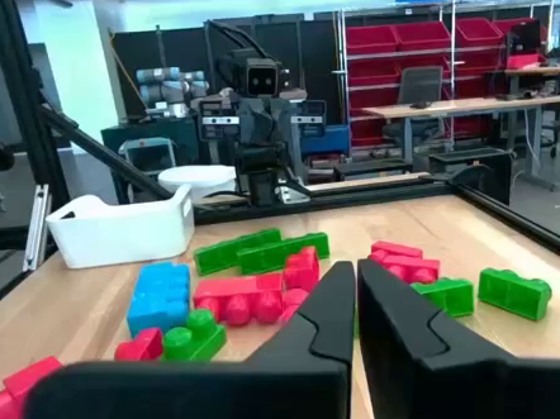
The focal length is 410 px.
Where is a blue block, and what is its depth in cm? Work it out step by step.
Location: (161, 299)
Opposite edges: (132, 300), (188, 300)
Span in pixels = 188 − 132 = 56 px
Actual span ≈ 5.8 cm
Distance from the camera = focal length × actual span / span in pixels = 410 × 5.8 / 56 = 42.5 cm
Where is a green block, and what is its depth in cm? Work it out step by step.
Location: (512, 293)
Opposite edges: (508, 310), (518, 276)
Span in pixels = √((518 − 508)² + (310 − 276)²) = 35 px
Actual span ≈ 3.6 cm
Distance from the camera = focal length × actual span / span in pixels = 410 × 3.6 / 35 = 42.2 cm
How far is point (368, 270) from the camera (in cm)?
9.9
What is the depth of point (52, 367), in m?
0.34
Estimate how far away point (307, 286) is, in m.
0.48
